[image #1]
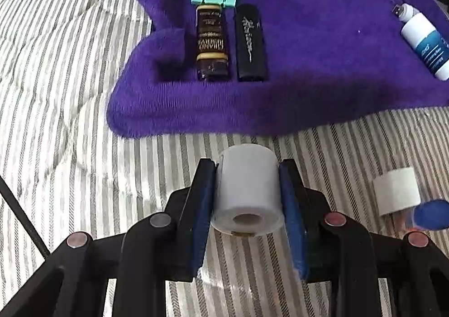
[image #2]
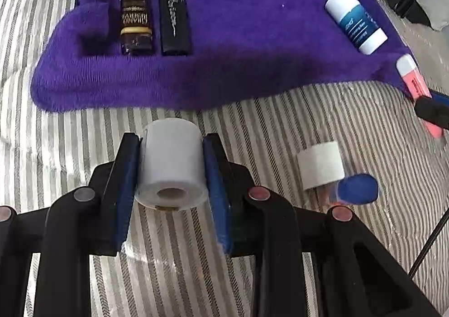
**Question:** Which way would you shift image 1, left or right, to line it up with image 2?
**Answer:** left

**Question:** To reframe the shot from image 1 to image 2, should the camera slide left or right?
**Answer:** right

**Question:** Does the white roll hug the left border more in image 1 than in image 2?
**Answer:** no

